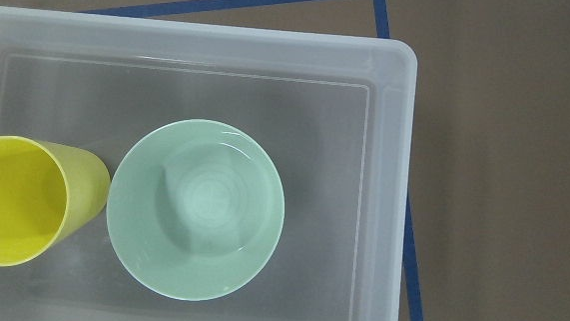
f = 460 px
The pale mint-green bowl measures 12 cm across.
